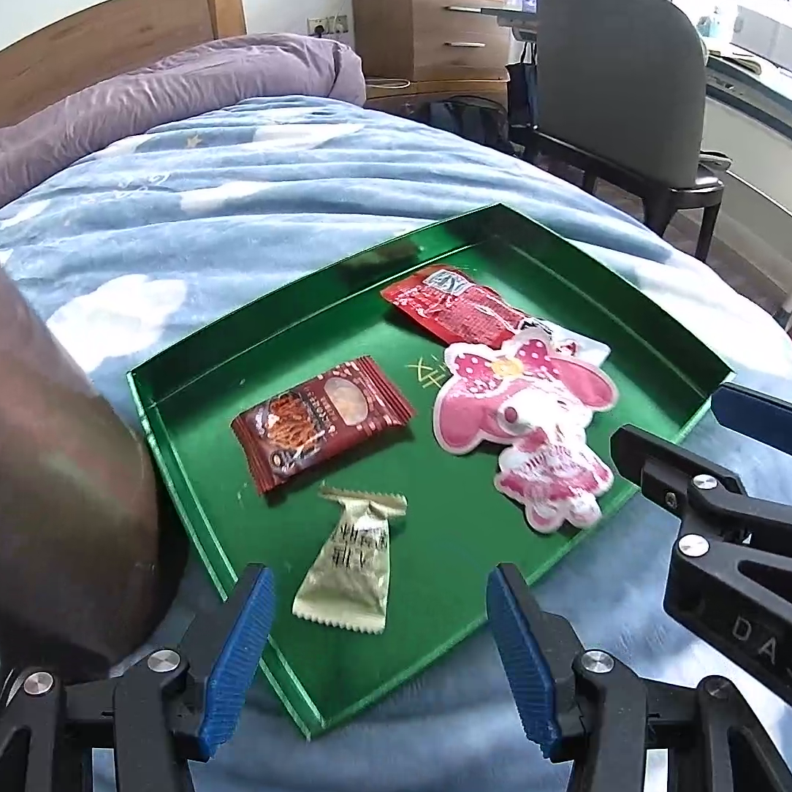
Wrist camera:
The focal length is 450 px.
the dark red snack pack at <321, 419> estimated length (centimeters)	9
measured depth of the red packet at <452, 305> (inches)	11
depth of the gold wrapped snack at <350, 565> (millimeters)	184
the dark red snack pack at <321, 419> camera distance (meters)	0.23
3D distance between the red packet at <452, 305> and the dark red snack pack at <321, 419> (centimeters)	12
